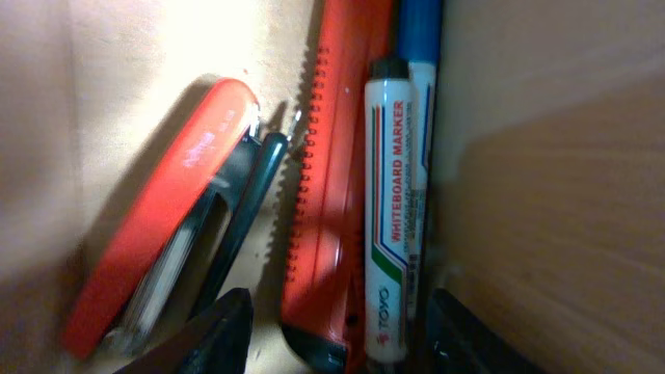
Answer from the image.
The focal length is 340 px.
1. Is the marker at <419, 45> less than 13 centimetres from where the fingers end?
yes
